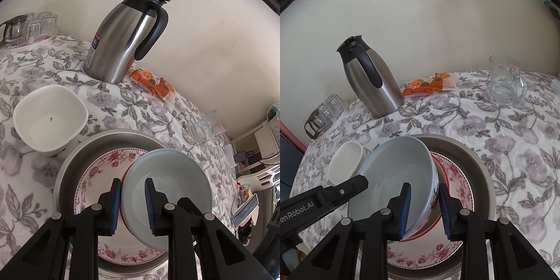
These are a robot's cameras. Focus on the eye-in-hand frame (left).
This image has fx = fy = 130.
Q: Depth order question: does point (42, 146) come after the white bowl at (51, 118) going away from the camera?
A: nope
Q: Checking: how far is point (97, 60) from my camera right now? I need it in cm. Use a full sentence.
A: The estimated depth of point (97, 60) from the camera is 26.7 centimeters.
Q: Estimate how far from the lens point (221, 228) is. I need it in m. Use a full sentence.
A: Point (221, 228) lies at roughly 0.051 meters from the camera.
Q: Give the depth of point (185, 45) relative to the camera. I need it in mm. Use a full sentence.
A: The distance from the camera to point (185, 45) is 383 millimeters.
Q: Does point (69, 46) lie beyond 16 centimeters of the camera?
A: yep
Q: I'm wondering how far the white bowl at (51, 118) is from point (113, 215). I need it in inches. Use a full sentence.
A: The real-world distance between point (113, 215) and the white bowl at (51, 118) is approximately 8.8 inches.
